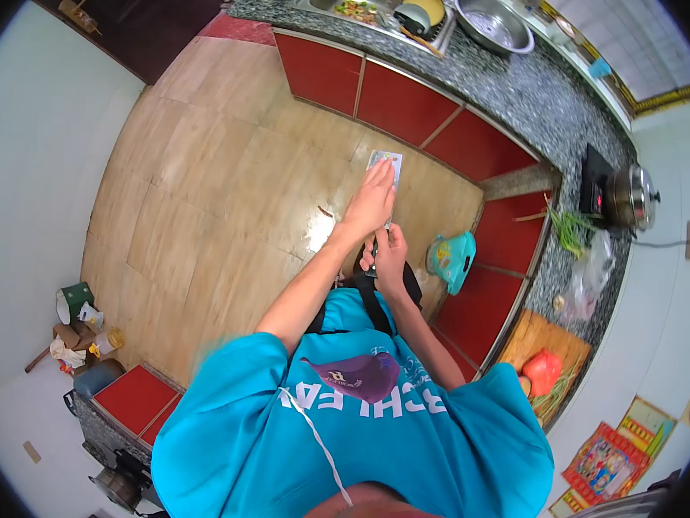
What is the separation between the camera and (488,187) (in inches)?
50.51

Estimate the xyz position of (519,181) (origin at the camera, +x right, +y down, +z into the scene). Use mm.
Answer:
(826, -362, 1014)

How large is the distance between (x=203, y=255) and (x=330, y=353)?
1.272 m

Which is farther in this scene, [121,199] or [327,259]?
[121,199]

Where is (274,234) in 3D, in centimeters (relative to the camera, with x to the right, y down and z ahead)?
(-38.2, -13.2, 139.2)

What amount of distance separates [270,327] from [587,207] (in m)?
1.055

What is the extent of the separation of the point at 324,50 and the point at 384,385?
3.406 feet

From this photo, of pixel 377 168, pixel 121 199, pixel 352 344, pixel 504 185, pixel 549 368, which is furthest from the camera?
pixel 121 199

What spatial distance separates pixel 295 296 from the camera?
40.1cm

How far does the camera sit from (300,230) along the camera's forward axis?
139.4 centimetres

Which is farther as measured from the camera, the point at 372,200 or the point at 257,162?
the point at 257,162

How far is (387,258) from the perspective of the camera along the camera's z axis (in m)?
0.472

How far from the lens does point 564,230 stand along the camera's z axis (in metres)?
0.657

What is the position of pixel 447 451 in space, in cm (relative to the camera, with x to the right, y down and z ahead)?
(10.1, 18.8, 19.3)

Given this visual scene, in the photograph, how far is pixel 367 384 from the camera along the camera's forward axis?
1.054ft

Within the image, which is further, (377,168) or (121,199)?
(121,199)

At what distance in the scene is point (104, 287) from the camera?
1330 mm

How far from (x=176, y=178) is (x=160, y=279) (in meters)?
0.643

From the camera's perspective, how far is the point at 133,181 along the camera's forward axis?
1274 mm

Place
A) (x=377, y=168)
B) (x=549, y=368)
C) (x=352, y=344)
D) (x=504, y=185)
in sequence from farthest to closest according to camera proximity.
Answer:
(x=504, y=185) → (x=549, y=368) → (x=377, y=168) → (x=352, y=344)

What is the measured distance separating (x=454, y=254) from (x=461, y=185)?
0.491 metres

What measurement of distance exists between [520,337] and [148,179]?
6.778 ft

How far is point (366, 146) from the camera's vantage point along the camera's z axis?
134.8 centimetres
